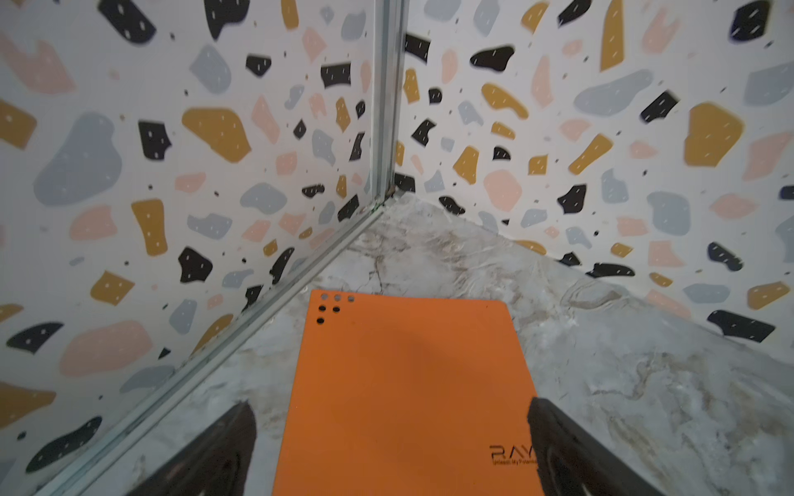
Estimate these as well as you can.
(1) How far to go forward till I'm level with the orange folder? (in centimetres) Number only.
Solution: 13.7
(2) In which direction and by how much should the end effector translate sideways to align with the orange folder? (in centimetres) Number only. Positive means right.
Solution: +1.4
